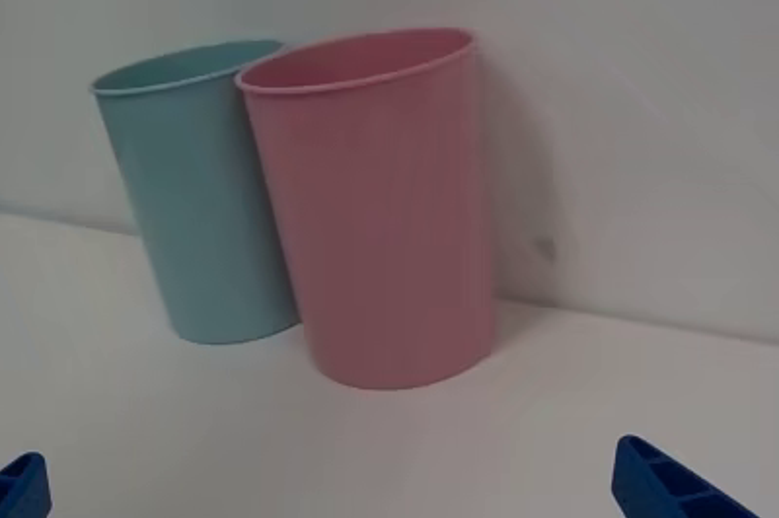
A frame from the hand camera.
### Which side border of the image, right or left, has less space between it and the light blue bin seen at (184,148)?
left

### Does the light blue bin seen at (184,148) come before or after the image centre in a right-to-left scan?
after

